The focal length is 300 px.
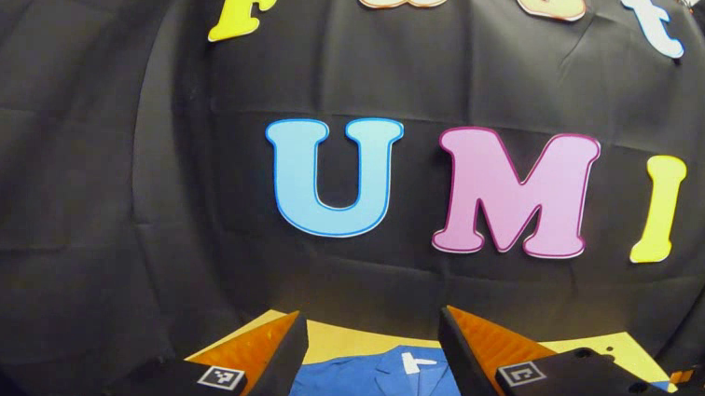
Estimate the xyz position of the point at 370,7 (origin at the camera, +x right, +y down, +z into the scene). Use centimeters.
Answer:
(3.4, -48.7, 54.6)

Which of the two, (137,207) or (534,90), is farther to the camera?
(137,207)

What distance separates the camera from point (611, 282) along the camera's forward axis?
49.9 centimetres

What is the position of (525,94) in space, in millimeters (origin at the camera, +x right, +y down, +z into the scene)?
(356, -242, 507)

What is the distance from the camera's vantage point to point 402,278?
68.1 centimetres

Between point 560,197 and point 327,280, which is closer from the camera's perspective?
point 560,197

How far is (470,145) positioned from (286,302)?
0.674 m

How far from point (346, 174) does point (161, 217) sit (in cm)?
57.0

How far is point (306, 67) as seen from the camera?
61.4cm

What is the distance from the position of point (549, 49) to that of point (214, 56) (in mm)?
835

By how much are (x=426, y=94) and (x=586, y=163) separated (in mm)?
392

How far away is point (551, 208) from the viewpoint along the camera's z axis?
21.17 inches

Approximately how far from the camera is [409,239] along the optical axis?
0.653m

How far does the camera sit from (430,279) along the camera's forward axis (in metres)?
0.663

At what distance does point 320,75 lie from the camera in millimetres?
608

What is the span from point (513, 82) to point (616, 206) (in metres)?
0.402

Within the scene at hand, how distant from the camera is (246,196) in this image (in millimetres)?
741

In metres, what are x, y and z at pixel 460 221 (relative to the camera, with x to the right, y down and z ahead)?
(0.229, 0.058, 0.604)

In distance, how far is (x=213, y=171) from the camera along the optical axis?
0.754m

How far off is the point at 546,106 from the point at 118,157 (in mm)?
1085
